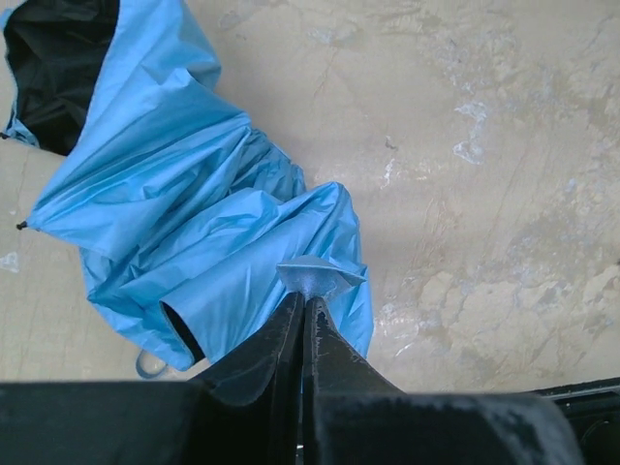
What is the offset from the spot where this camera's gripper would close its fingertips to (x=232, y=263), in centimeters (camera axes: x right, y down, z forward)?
(-3.9, -0.9, 7.1)

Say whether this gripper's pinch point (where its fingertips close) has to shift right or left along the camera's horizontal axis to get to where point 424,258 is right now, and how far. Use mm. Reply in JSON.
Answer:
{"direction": "right", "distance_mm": 111}

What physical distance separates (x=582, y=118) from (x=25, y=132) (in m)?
0.485

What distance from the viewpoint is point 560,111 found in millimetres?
401

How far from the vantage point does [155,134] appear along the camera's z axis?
24.6 centimetres

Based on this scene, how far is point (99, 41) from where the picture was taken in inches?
11.23

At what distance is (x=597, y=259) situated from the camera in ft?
1.360

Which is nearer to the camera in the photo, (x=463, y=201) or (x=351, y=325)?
(x=351, y=325)

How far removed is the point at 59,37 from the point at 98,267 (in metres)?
0.153

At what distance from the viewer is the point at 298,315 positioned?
11.9 centimetres

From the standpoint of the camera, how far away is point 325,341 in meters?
0.098

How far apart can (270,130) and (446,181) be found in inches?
6.72

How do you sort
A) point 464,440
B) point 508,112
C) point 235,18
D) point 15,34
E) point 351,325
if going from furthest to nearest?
point 508,112
point 235,18
point 15,34
point 351,325
point 464,440

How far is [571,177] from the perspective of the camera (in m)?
0.406

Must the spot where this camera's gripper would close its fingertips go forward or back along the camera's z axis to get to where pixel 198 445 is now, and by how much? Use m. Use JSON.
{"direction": "back", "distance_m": 0.110}

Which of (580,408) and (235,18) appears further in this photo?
(580,408)

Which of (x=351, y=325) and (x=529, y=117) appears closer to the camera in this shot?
(x=351, y=325)

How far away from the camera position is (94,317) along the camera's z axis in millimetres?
368

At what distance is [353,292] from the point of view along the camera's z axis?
0.268 m

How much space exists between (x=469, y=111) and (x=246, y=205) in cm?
24.9

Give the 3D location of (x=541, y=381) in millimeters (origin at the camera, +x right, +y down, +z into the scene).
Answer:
(238, 153, 417)

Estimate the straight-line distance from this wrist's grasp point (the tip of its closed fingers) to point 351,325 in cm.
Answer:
12.3

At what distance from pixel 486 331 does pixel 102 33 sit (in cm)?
41.1

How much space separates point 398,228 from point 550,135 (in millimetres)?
180

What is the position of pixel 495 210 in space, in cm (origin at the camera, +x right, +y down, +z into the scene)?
(18.1, -2.1, 40.0)

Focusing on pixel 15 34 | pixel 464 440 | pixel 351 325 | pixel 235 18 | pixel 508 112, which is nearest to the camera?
pixel 464 440

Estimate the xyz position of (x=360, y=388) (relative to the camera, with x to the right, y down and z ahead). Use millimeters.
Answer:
(9, 27, 72)
